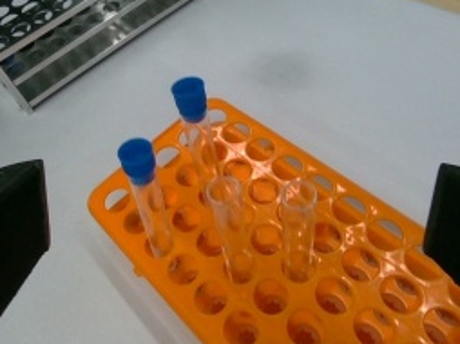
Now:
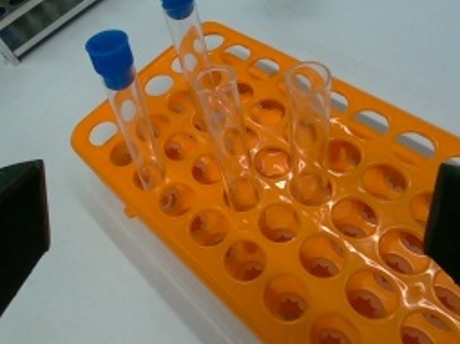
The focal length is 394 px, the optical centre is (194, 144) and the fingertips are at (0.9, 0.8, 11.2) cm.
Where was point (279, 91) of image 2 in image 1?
[274, 172]
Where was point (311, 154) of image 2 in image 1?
[300, 245]
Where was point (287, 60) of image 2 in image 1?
[282, 142]
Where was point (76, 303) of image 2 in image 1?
out of view
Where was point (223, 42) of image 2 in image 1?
[226, 119]
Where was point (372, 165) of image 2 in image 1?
[350, 248]
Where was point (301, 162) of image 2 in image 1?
[291, 246]
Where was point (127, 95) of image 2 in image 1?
[149, 189]
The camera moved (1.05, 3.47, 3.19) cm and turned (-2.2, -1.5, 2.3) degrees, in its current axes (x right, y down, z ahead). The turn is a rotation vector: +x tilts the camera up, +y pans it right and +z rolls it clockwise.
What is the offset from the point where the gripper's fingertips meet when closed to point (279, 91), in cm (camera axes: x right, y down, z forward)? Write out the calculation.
In image 1: (274, 172)
Lens distortion: small
With the camera's turn undone = (274, 172) rotated by (2.2, 1.5, -2.3) degrees = (285, 153)
Disparity in y = 153 - 91 = 62 px
Pixels from centre = 153 - 144 = 9 px
Depth = (focal length · move down - pixels from centre · move ahead) / disparity = (394 · 3.47 - 9 · 3.19) / 62 = (1367.18 - 28.71) / 62 = 1338.47 / 62 = 21.6 cm
Right of the camera = (x - centre x) · depth / focal length = (279 - 194) · 21.6 / 394 = 4.7 cm
Down from the camera = (y - centre y) · depth / focal length = (91 - 144) · 21.6 / 394 = -2.9 cm
From the fingertips = (right, down, depth) - fingertips = (4.7, -2.9, 21.6) - (0.9, 0.8, 11.2) = (3.8, -3.7, 10.4) cm
Between the fingers? no
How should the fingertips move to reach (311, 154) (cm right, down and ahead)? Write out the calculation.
In image 1: (300, 245)
Lens distortion: small
With the camera's turn undone = (300, 245) rotated by (2.2, 1.5, -2.3) degrees = (314, 225)
Disparity in y = 225 - 154 = 71 px
Pixels from centre = 225 - 144 = 81 px
Depth = (focal length · move down - pixels from centre · move ahead) / disparity = (394 · 3.47 - 81 · 3.19) / 71 = (1367.18 - 258.39) / 71 = 1108.79 / 71 = 15.6 cm
Right of the camera = (x - centre x) · depth / focal length = (311 - 194) · 15.6 / 394 = 4.6 cm
Down from the camera = (y - centre y) · depth / focal length = (154 - 144) · 15.6 / 394 = 0.4 cm
From the fingertips = (right, down, depth) - fingertips = (4.6, 0.4, 15.6) - (0.9, 0.8, 11.2) = (3.7, -0.4, 4.4) cm
Between the fingers? no
